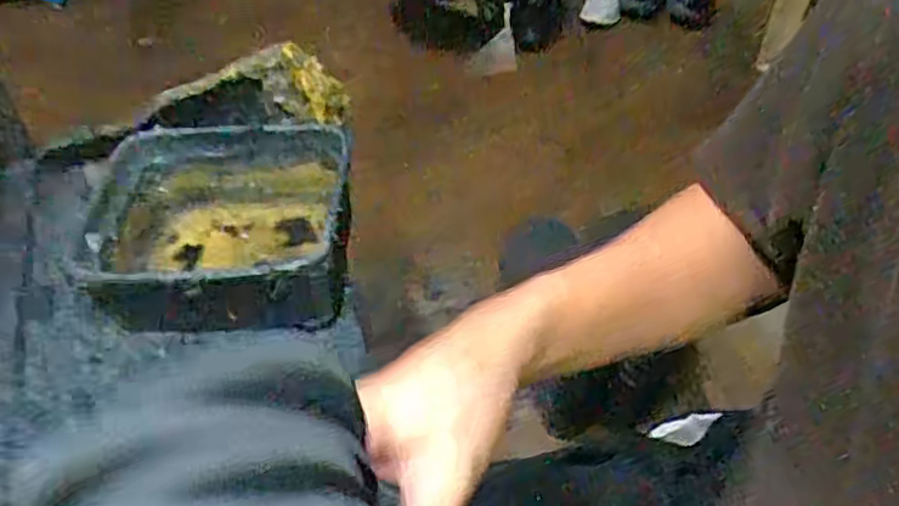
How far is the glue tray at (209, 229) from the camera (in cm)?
59.7
